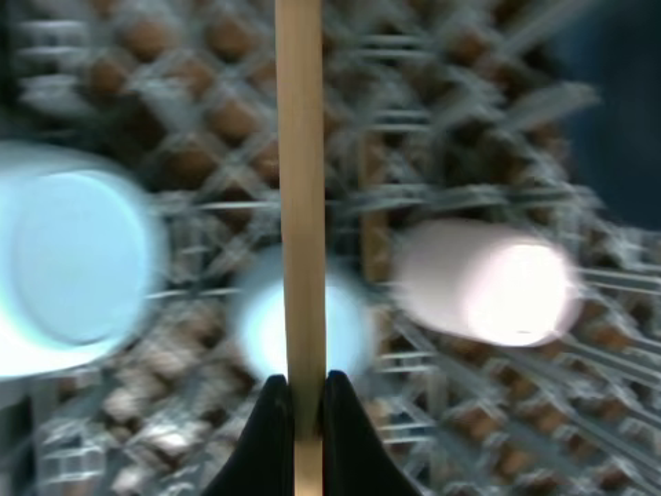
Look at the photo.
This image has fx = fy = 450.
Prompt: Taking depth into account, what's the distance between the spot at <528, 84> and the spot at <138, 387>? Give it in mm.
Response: Just about 332 mm.

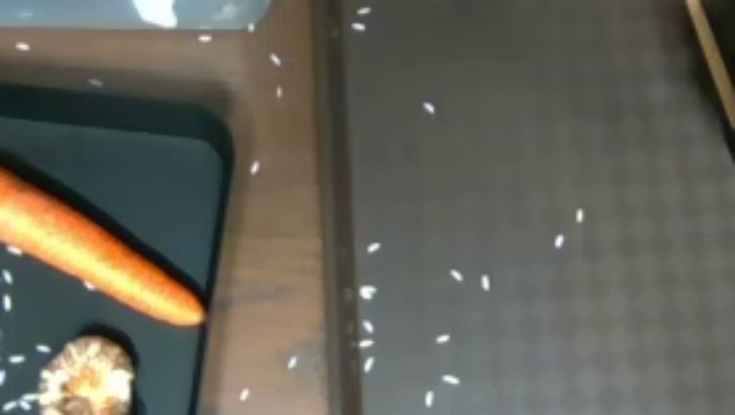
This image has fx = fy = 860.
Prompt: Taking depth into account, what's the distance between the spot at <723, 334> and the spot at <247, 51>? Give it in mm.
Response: Just about 274 mm.

